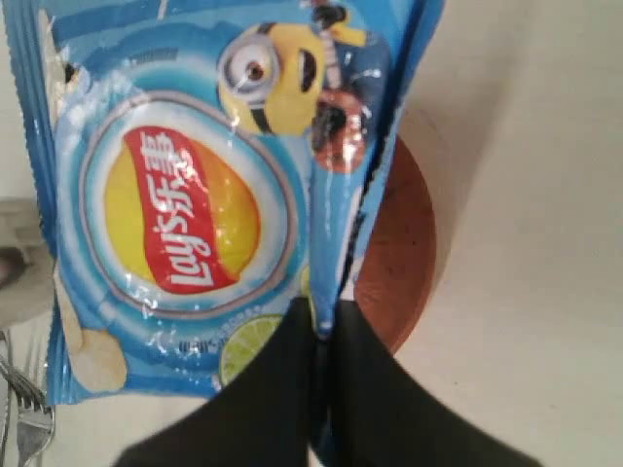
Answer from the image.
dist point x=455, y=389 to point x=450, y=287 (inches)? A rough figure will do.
2

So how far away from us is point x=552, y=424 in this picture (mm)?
195

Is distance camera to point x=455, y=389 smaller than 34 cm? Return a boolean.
true

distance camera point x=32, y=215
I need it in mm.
242

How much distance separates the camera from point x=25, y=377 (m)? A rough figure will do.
0.27

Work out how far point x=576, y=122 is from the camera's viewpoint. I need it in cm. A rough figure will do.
18

